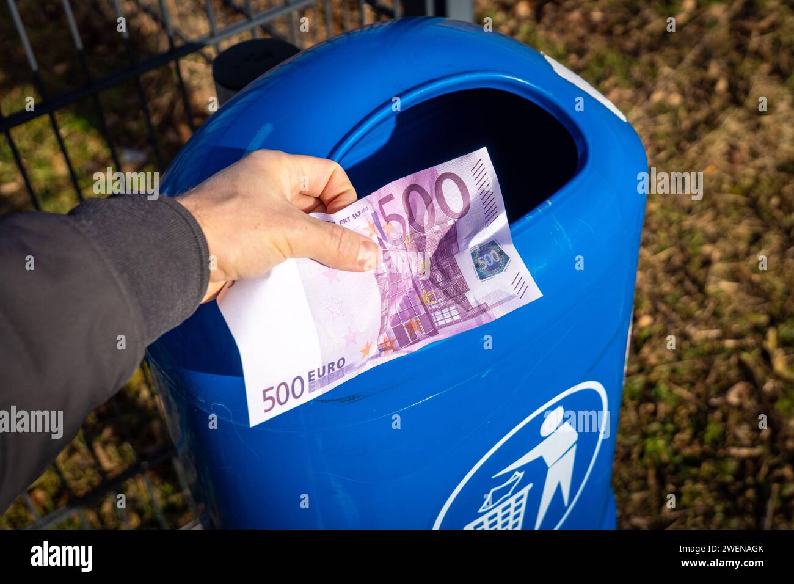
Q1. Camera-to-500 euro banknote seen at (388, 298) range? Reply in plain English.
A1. Somewhere near 62.6 cm.

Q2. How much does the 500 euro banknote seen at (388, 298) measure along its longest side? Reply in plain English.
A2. That's around 16.1 cm.

